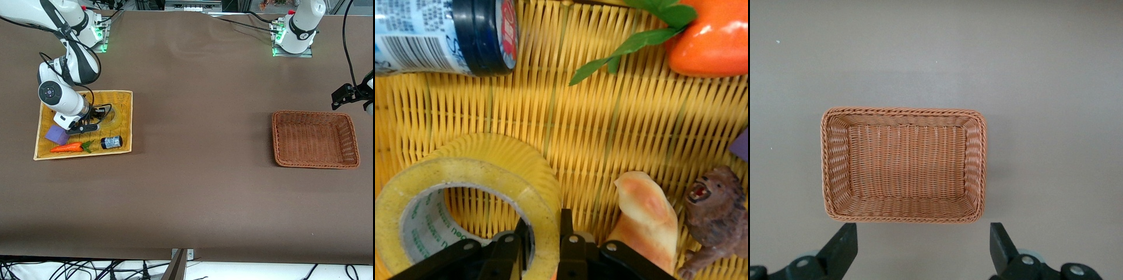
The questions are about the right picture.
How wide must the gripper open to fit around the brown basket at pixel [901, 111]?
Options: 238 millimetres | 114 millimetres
238 millimetres
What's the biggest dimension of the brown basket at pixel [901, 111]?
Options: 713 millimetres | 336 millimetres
336 millimetres
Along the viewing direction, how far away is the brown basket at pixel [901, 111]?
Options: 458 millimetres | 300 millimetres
458 millimetres
